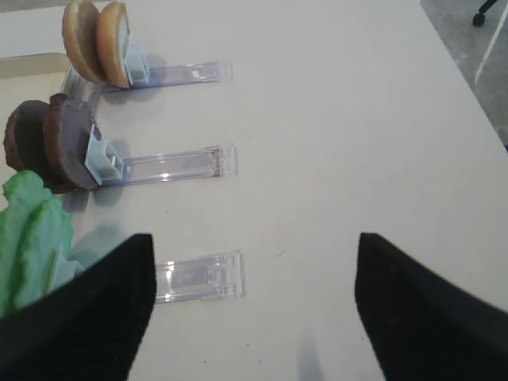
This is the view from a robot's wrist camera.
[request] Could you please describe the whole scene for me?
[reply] A white tabletop has three clear plastic strips on its left side, with tan bread-like pieces, dark brown discs and a ruffled green piece standing beside them. Most of the rest of the tabletop is empty. Two dark, blurry gripper fingers reach in from the bottom edge.
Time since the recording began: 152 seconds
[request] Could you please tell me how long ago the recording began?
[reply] The recording began 152 seconds ago.
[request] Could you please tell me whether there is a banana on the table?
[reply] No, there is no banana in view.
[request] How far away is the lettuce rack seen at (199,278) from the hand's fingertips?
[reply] Approx. 200 millimetres
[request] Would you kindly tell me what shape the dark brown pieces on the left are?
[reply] They are round, flat discs.
